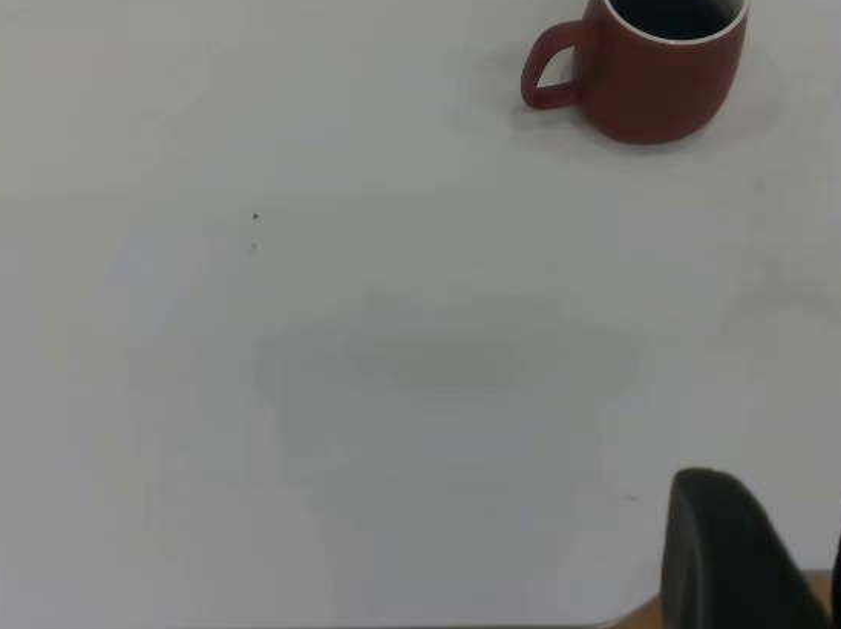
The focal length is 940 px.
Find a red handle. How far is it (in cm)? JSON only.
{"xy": [564, 35], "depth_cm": 51.6}
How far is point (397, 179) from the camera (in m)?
0.553
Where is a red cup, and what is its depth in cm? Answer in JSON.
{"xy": [645, 87], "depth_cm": 51.8}
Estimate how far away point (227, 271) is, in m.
0.527
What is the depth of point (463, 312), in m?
0.511
